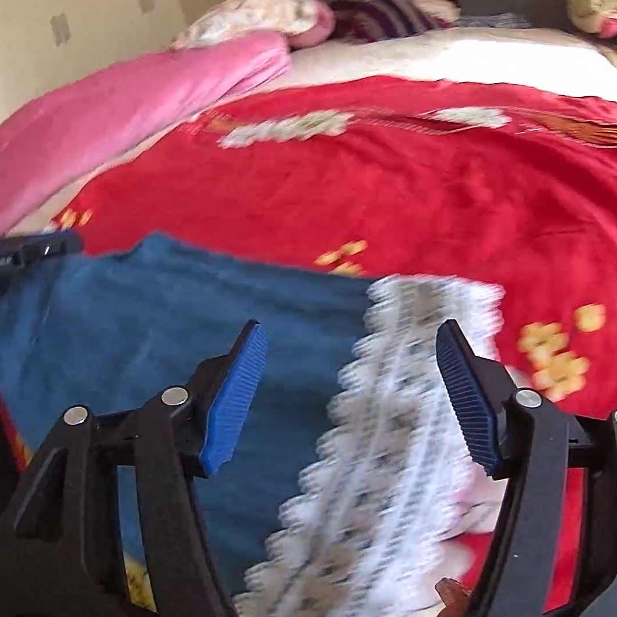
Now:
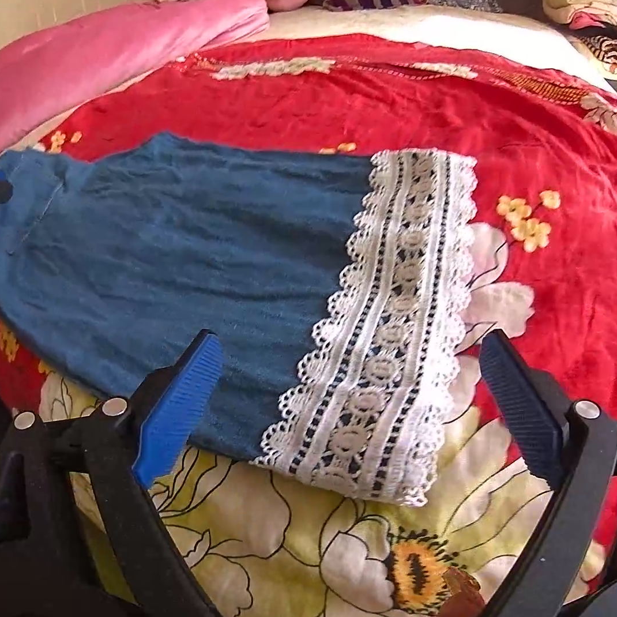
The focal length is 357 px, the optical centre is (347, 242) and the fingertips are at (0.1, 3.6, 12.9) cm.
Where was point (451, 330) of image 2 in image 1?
[434, 519]
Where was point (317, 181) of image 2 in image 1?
[306, 316]
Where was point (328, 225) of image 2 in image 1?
[311, 382]
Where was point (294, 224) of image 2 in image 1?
[275, 376]
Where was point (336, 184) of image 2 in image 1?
[326, 321]
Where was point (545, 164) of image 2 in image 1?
[586, 261]
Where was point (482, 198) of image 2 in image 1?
[505, 330]
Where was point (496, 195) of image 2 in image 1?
[522, 324]
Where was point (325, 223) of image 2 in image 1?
[307, 379]
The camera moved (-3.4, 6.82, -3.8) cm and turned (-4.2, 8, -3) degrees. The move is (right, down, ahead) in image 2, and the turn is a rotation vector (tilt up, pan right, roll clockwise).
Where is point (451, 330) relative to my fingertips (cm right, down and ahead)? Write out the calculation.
Same point in image 1: (434, 519)
Lens distortion: too large to triangulate
Depth ≈ 15.8 cm
Right of the camera ≈ 4.8 cm
Down from the camera ≈ 4.1 cm
From the fingertips = (right, down, depth) − fingertips = (4.8, 4.1, 15.8) − (0.1, 3.6, 12.9) = (4.7, 0.5, 2.9) cm
Between the fingers? no
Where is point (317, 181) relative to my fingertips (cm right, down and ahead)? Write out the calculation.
Same point in image 1: (306, 316)
Lens distortion: small
With the camera's turn undone = (306, 316) rotated by (4.2, -8, 3) degrees = (252, 287)
Parallax in y = 287 − 181 = 106 px
Pixels from centre = 287 − 242 = 45 px
Depth = (focal length × move down − pixels from centre × move ahead) / parallax = (357 × 6.82 − 45 × (-3.8)) / 106 = (2434.74 − (-171)) / 106 = 2605.74 / 106 = 24.6 cm
Right of the camera = (x − centre x) × depth / focal length = (317 − 347) × 24.6 / 357 = -2.1 cm
Down from the camera = (y − centre y) × depth / focal length = (181 − 242) × 24.6 / 357 = -4.2 cm
From the fingertips = (right, down, depth) − fingertips = (-2.1, -4.2, 24.6) − (0.1, 3.6, 12.9) = (-2.2, -7.8, 11.7) cm
Between the fingers? no
